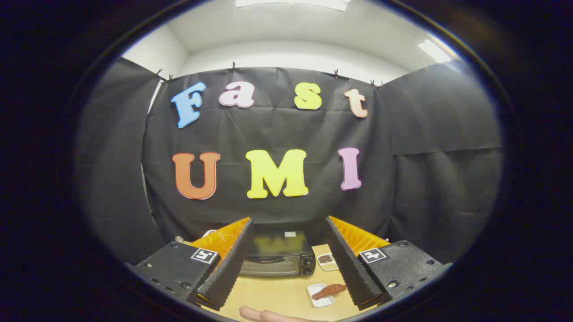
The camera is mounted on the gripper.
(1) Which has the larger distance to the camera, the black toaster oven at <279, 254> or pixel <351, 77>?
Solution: Pixel <351, 77>
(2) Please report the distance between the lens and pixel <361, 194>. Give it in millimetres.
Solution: About 840 mm
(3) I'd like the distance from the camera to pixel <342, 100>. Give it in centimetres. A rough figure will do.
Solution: About 89 cm
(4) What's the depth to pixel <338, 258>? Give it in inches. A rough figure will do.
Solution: About 3 in
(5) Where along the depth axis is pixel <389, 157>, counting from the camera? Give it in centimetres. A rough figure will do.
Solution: About 88 cm
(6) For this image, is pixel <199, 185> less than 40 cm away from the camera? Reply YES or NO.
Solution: NO
